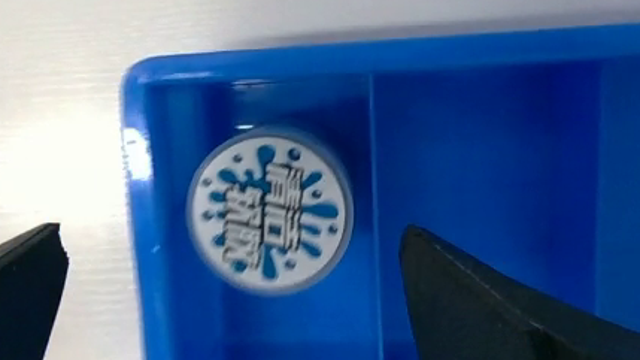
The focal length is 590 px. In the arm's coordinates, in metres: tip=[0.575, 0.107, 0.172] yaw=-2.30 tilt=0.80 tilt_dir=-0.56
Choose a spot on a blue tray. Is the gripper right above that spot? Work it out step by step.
Blue tray: at (557, 150)
Where the gripper would land: (272, 200)
Gap right in the image ≈ 0.120 m
Gap up in the image ≈ 0.017 m
Image right, in the arm's axes = (cos(yaw), sin(yaw)) = (cos(-2.30), sin(-2.30)) = (-0.666, -0.746)
Image up, in the arm's axes = (-sin(yaw), cos(yaw)) = (0.746, -0.666)
Move = gap right * image right + gap up * image up = 0.120 * (-0.666, -0.746) + 0.017 * (0.746, -0.666) = (-0.067, -0.101) m
New position = tip + move = (0.575, 0.107) + (-0.067, -0.101) = (0.508, 0.006) m
Length of the move = sqrt((-0.067)^2 + (-0.101)^2) = 0.121 m
Lined up (within 0.02 m)? 0.121 >= 0.02, so no
